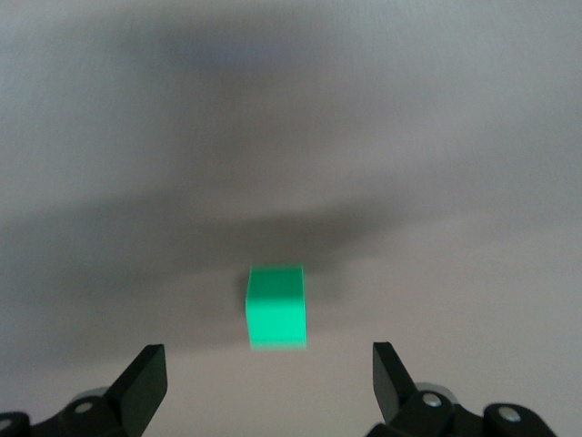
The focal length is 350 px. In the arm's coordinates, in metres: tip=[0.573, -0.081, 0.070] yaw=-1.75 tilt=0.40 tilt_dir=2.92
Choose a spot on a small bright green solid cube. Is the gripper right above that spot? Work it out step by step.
Small bright green solid cube: pixel (275, 293)
Spot straight below the gripper: (277, 251)
Error right in the image ≈ 0.000 m
Error up in the image ≈ -0.013 m
Image right, in the arm's axes = (cos(yaw), sin(yaw)) = (cos(-1.75), sin(-1.75)) = (-0.178, -0.984)
Image up, in the arm's axes = (-sin(yaw), cos(yaw)) = (0.984, -0.178)
Move = error right × image right + error up × image up = 0.000 × (-0.178, -0.984) + (-0.013) × (0.984, -0.178) = (-0.013, 0.002) m
Goal = tip + move = (0.573, -0.081) + (-0.013, 0.002) = (0.560, -0.079) m
Distance to move = √((-0.013)² + 0.002²) = 0.013 m
Lined up (within 0.02 m)? 0.013 < 0.02, so yes
